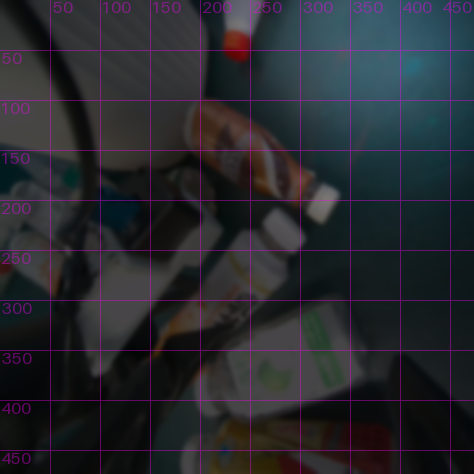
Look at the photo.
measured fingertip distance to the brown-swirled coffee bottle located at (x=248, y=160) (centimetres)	17.7
